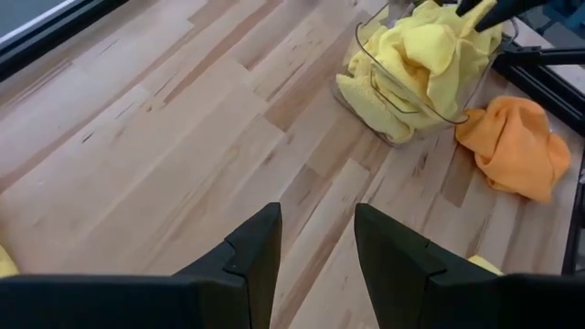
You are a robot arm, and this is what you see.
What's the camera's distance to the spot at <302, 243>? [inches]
13.8
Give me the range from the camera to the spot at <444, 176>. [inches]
17.3
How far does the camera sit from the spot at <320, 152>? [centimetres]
39.8
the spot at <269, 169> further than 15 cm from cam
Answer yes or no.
Yes.
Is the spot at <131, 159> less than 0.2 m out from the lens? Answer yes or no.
No.
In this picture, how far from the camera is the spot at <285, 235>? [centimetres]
34.9
